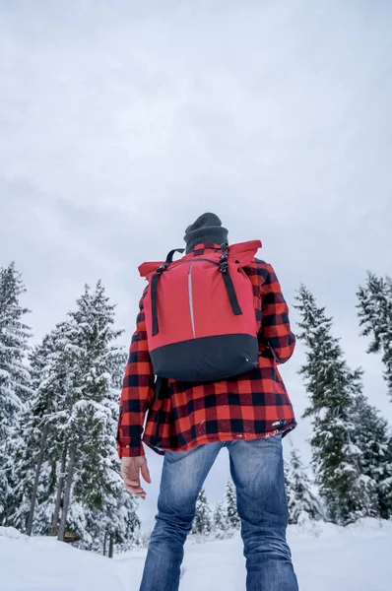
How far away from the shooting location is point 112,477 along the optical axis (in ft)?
58.3

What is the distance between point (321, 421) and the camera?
1828 cm

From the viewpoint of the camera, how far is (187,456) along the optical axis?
6.48 ft

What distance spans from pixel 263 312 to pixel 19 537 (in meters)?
8.92

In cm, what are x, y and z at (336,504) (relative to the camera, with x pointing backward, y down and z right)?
(-2439, 1517, 1018)

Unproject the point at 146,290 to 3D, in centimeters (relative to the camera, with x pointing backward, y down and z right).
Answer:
(-240, -4, -36)

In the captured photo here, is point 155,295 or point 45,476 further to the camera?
point 45,476

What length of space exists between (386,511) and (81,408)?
1882 cm

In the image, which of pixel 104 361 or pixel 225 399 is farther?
pixel 104 361

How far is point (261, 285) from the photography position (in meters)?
2.31

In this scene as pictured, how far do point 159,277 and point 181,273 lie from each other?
0.19 metres

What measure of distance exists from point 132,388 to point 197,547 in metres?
7.88

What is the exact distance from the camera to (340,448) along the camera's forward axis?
17.8m

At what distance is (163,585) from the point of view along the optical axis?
1734mm

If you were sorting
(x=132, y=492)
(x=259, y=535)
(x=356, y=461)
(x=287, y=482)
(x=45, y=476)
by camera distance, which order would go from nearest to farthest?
(x=259, y=535) < (x=132, y=492) < (x=356, y=461) < (x=45, y=476) < (x=287, y=482)

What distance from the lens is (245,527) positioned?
1818 millimetres

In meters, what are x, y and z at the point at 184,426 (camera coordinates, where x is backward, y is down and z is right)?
(-2.00, 0.77, -0.07)

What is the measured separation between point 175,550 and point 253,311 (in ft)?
4.59

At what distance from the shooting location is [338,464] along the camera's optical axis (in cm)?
1780

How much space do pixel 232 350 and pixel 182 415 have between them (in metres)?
0.55

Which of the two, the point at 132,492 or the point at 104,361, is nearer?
the point at 132,492

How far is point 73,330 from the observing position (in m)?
19.2

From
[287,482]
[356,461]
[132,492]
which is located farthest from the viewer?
[287,482]
